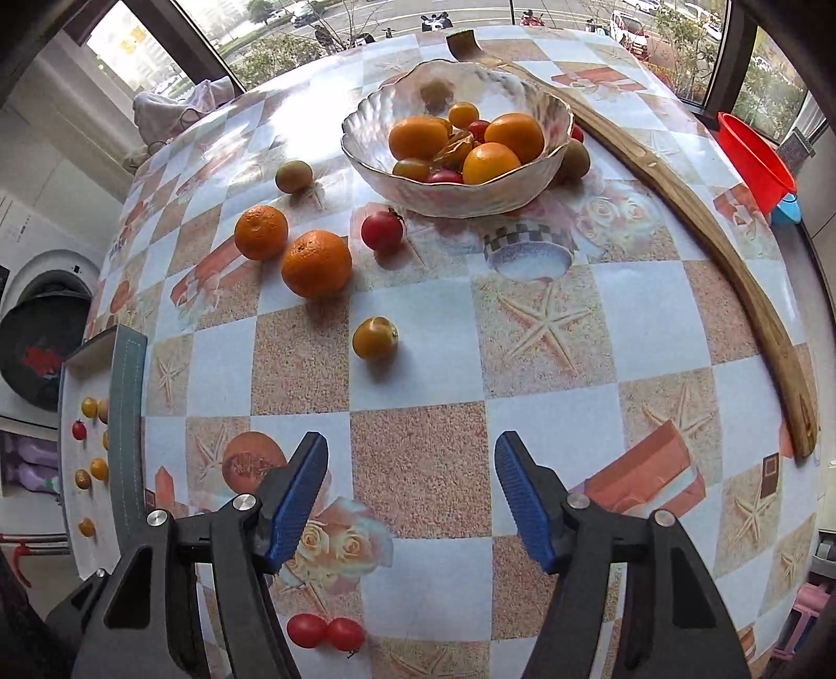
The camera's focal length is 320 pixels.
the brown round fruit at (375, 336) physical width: 0.02 meters
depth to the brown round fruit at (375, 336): 0.14 meters
